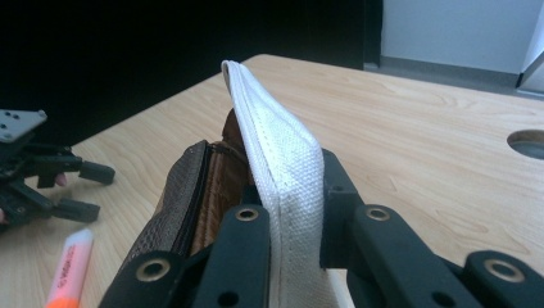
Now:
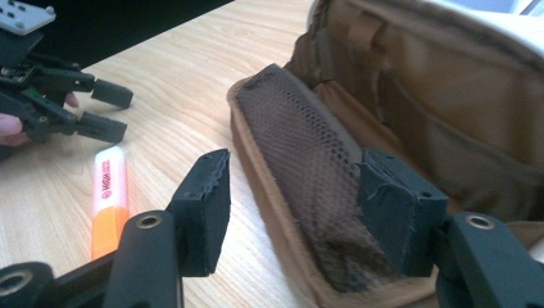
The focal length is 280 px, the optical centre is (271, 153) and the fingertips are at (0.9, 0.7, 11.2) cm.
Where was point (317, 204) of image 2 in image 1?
out of view
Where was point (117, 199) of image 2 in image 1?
[70, 289]
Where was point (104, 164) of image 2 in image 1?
[70, 249]
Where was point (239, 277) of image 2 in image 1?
out of view
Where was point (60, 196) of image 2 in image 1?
[31, 278]
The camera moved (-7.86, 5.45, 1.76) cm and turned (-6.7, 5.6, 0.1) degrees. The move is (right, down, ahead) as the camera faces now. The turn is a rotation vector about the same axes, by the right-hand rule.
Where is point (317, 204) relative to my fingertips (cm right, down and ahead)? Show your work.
Same point in image 1: out of view, so can't triangulate
Depth by eye: about 14.3 cm
Right of the camera = (x - centre x) * depth / focal length = (317 - 271) * 14.3 / 280 = 2.3 cm
Down from the camera = (y - centre y) * depth / focal length = (204 - 153) * 14.3 / 280 = 2.6 cm
Offset = (right, down, depth) - fingertips = (2.3, 2.6, 14.3) - (0.9, 0.7, 11.2) = (1.4, 1.9, 3.1) cm
If I closed now, would that point be between the fingertips? no
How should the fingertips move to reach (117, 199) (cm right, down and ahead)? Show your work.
Same point in image 1: (70, 289)
Lens distortion: small
With the camera's turn undone = (70, 289) rotated by (6.7, -5.6, -0.1) degrees = (37, 260)
Parallax in x = 37 - 117 = -80 px
Pixels from centre = 37 - 271 = -234 px
Depth = (focal length * move right - pixels from centre * move ahead) / parallax = (280 * (-7.86) - (-234) * 1.76) / (-80) = (-2200.8 - (-411.84)) / (-80) = -1788.96 / (-80) = 22.4 cm
Right of the camera = (x - centre x) * depth / focal length = (117 - 271) * 22.4 / 280 = -12.3 cm
Down from the camera = (y - centre y) * depth / focal length = (199 - 153) * 22.4 / 280 = 3.7 cm
Offset = (right, down, depth) - fingertips = (-12.3, 3.7, 22.4) - (0.9, 0.7, 11.2) = (-13.2, 3.0, 11.2) cm
If I closed now, would that point be between the fingertips? no
